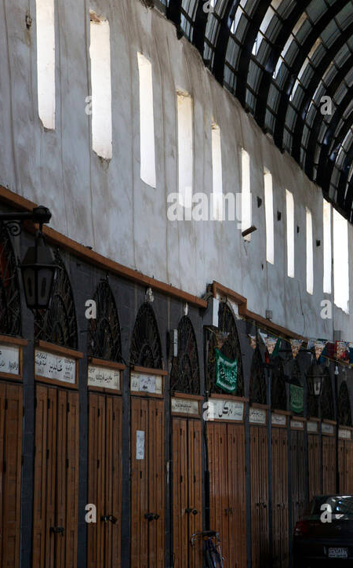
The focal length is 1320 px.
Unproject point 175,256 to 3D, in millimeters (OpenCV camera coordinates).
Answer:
(-19, -446, 21128)

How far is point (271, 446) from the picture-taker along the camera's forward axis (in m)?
27.9

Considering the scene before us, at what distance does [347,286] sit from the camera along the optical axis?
41.4 meters

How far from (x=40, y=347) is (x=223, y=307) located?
9795mm

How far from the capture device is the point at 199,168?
22.9m

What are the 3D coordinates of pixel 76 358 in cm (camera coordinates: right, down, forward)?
(-121, 90, 1605)

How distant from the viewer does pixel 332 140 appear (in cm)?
3851

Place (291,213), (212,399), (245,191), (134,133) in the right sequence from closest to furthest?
(134,133)
(212,399)
(245,191)
(291,213)

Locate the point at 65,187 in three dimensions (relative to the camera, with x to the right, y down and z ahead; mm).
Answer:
(-1338, -1159, 15941)

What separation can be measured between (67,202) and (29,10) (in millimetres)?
2419

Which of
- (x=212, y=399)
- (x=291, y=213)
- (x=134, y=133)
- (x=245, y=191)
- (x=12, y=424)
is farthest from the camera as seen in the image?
(x=291, y=213)

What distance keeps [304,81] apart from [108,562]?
65.4ft

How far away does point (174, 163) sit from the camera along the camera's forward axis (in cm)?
2121

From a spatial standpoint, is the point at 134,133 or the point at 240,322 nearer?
the point at 134,133

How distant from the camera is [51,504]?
15.0 meters

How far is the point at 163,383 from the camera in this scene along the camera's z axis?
20033 mm

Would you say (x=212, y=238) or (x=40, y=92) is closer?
(x=40, y=92)

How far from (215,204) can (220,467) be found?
472 centimetres

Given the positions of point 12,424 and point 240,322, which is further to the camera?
point 240,322

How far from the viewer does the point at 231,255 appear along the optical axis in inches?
991

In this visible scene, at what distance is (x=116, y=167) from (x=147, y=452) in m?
4.13

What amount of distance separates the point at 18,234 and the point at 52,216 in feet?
4.66

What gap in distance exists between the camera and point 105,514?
1708cm
